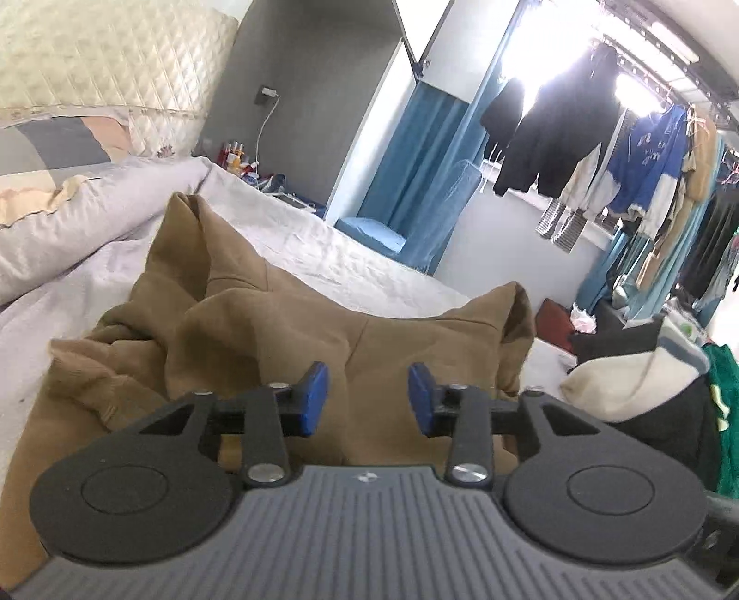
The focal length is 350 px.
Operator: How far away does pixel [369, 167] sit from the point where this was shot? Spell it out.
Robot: One hundred eighty-nine centimetres
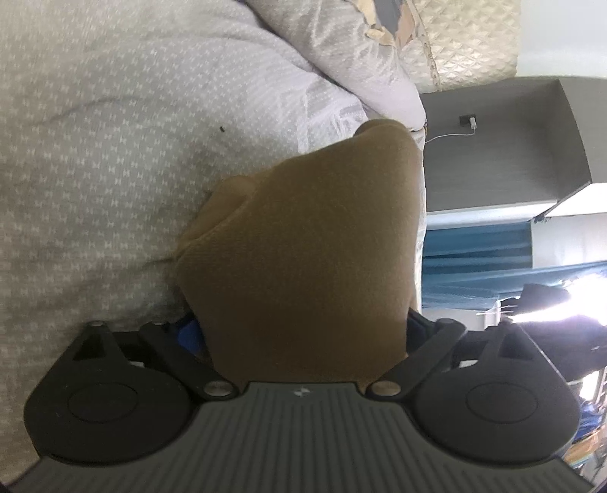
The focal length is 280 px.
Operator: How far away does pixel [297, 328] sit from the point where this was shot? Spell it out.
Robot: Ten centimetres
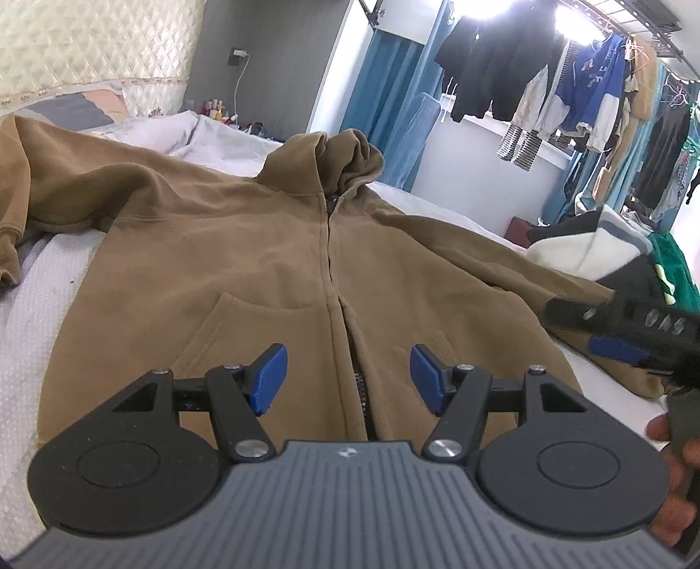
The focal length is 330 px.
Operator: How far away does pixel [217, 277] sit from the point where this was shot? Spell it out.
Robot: Thirty-four centimetres
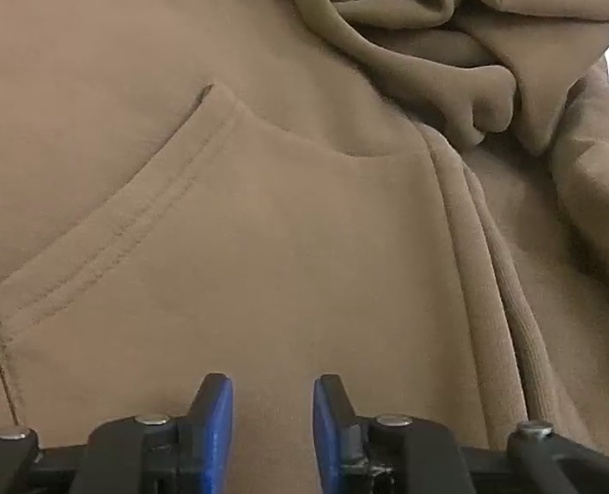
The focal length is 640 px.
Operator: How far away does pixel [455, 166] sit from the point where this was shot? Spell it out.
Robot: Twenty-eight centimetres
